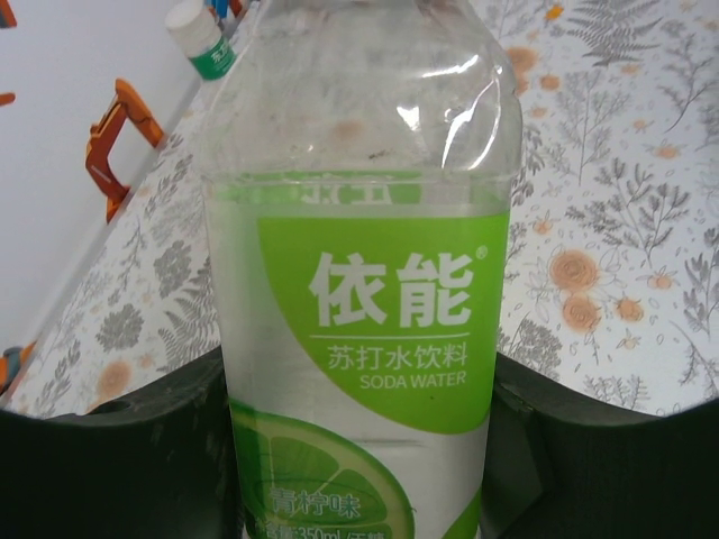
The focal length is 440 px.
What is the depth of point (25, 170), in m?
0.51
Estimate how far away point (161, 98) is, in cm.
66.5
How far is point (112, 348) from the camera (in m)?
0.50
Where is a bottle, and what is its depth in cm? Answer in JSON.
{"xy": [357, 157], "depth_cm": 6.4}
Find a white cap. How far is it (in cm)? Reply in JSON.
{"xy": [191, 23], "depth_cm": 37.3}
